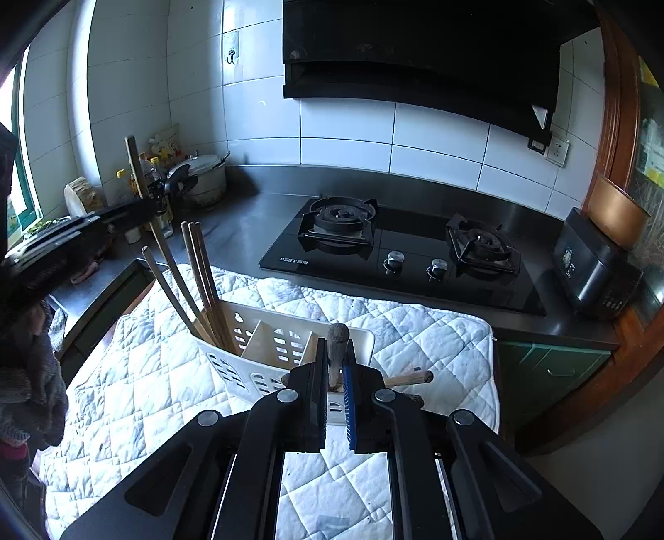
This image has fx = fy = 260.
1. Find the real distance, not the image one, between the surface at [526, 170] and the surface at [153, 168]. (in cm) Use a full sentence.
The distance of the surface at [526, 170] from the surface at [153, 168] is about 130.6 cm.
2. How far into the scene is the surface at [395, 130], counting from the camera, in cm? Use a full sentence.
The surface at [395, 130] sits 72.2 cm from the camera.
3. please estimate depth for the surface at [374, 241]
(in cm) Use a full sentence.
From where the picture was taken, the surface at [374, 241] is about 68.7 cm away.
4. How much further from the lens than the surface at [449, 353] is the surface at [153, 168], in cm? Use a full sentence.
The depth gap between the surface at [449, 353] and the farther surface at [153, 168] is 27.0 cm.
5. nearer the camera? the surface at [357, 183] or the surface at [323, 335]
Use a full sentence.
When the surface at [357, 183] and the surface at [323, 335] are compared by distance to the camera, the closer is the surface at [323, 335].
